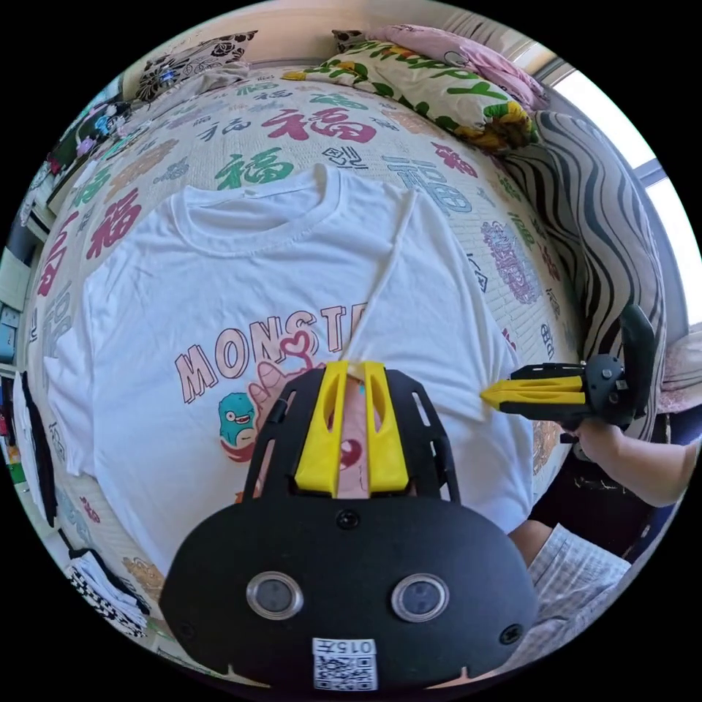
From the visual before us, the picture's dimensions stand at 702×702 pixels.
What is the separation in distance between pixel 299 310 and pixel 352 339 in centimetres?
5.7

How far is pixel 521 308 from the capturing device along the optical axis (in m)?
0.284

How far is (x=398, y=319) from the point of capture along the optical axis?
0.209 meters

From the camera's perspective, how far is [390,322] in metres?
0.206

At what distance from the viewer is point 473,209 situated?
29.1cm

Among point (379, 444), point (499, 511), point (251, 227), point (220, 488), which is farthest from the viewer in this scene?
point (499, 511)

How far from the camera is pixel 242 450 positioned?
15.9 centimetres

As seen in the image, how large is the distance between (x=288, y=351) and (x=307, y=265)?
0.289ft

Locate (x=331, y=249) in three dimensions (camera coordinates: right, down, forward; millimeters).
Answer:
(-24, -115, 201)

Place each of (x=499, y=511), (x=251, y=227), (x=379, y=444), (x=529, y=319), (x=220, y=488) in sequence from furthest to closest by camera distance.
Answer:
(x=529, y=319) → (x=499, y=511) → (x=251, y=227) → (x=220, y=488) → (x=379, y=444)

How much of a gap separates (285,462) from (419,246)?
270mm

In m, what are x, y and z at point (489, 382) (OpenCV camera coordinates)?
(0.173, 0.032, 0.229)

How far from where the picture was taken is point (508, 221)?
0.333 m

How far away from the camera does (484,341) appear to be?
24.1 cm

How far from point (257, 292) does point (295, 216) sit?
0.340 ft

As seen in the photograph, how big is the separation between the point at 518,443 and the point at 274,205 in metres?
0.469

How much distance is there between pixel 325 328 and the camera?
188 millimetres

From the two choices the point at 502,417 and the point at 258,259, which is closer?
the point at 258,259

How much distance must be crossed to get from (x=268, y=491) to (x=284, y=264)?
0.193 metres

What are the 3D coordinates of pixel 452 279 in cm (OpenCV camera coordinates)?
(13.0, -10.4, 24.4)

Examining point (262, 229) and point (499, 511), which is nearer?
point (262, 229)

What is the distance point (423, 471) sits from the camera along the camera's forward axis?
63 mm
